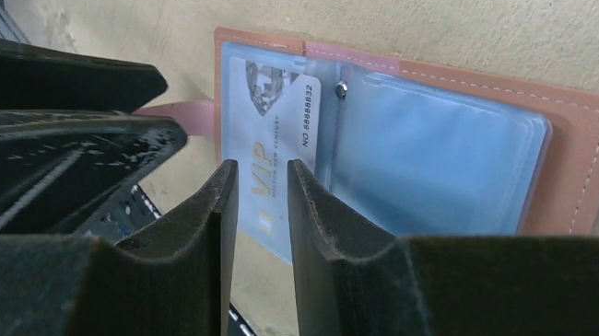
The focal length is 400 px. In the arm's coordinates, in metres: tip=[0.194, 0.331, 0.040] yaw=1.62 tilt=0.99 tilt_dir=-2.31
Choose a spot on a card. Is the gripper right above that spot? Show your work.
Card: pixel (278, 119)
Spot straight below the gripper: (299, 154)
Error right in the image ≈ -0.011 m
Error up in the image ≈ 0.013 m
Image right, in the arm's axes = (cos(yaw), sin(yaw)) = (cos(1.62), sin(1.62)) = (-0.049, 0.999)
Image up, in the arm's axes = (-sin(yaw), cos(yaw)) = (-0.999, -0.049)
Move = error right × image right + error up × image up = -0.011 × (-0.049, 0.999) + 0.013 × (-0.999, -0.049) = (-0.012, -0.012) m
Target = tip + move = (0.194, 0.331) + (-0.012, -0.012) = (0.182, 0.319) m
Distance to move = √((-0.012)² + (-0.012)²) = 0.017 m
Lined up (within 0.02 m)? 0.017 < 0.02, so yes
